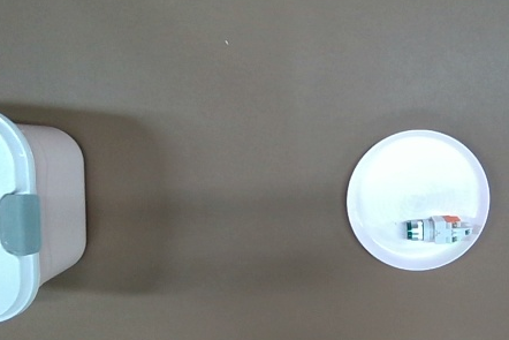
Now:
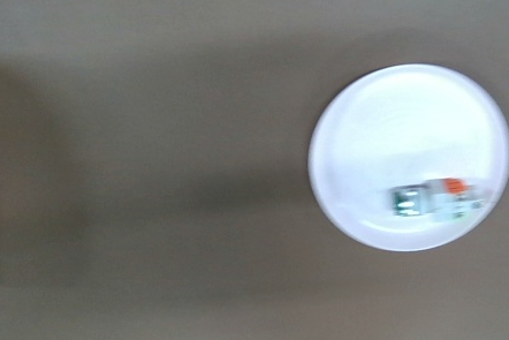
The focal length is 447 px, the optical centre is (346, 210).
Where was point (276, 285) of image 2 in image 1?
[310, 298]
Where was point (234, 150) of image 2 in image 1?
[291, 186]
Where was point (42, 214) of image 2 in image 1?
[137, 228]
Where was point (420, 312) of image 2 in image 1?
[424, 330]
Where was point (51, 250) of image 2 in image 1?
[136, 258]
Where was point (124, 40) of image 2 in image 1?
[227, 106]
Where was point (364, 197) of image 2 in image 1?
[384, 226]
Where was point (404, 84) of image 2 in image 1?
[416, 144]
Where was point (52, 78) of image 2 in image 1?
[171, 128]
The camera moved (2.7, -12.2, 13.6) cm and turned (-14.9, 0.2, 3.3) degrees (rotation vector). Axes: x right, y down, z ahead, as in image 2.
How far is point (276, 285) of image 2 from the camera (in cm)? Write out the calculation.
Match in image 1: (310, 298)
Lens distortion: small
Without the rotation = (310, 298) rotated by (14.9, -0.2, -3.3) degrees = (311, 183)
Shift in y = 183 - 285 = -102 px
Pixels from centre = 183 - 210 = -27 px
Depth = (focal length * move down - pixels from centre * move ahead) / shift = (447 * (-12.2) - (-27) * 13.6) / (-102) = (-5453.4 - (-367.2)) / (-102) = -5086.2 / (-102) = 49.9 cm
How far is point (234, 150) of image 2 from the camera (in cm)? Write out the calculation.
Match in image 1: (291, 186)
Lens distortion: small
Without the rotation = (291, 186) rotated by (14.9, -0.2, -3.3) degrees = (282, 69)
Shift in y = 69 - 150 = -81 px
Pixels from centre = 69 - 210 = -141 px
Depth = (focal length * move down - pixels from centre * move ahead) / shift = (447 * (-12.2) - (-141) * 13.6) / (-81) = (-5453.4 - (-1917.6)) / (-81) = -3535.8 / (-81) = 43.7 cm
